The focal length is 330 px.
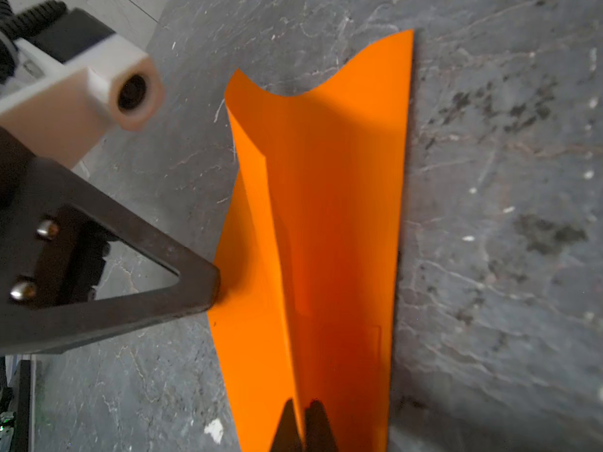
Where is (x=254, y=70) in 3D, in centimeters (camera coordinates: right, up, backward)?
(-3.0, 9.3, -21.2)

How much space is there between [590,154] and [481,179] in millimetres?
23

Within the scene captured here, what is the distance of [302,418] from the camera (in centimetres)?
8.3

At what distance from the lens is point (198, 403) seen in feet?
0.49

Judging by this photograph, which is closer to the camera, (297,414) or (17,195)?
(297,414)

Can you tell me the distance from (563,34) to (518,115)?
0.075ft

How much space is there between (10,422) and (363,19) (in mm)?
449

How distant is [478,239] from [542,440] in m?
0.04

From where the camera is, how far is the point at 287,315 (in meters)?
0.11

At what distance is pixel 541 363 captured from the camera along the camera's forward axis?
71 mm

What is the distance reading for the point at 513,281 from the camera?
79 mm

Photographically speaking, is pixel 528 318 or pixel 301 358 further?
pixel 301 358

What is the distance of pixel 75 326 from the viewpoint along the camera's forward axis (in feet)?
0.38

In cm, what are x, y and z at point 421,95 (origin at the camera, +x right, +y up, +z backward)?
(4.2, 4.3, -11.4)

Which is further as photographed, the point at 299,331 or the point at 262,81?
the point at 262,81

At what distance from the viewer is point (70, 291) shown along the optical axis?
0.14 metres

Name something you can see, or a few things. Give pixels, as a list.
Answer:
- orange paper (339, 238)

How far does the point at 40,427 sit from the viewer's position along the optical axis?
0.30 meters
